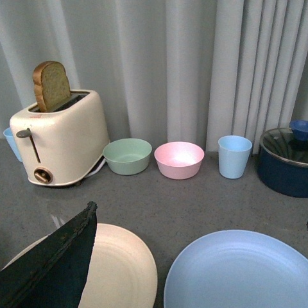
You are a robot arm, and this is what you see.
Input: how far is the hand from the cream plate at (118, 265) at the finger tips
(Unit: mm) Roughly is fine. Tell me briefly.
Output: roughly 329 mm
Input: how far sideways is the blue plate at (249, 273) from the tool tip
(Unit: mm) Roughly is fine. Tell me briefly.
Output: Best guess: 97 mm right.
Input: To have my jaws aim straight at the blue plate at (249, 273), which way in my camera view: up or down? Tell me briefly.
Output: Go down.
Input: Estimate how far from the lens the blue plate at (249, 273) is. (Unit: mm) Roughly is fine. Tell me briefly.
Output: Its depth is about 379 mm.
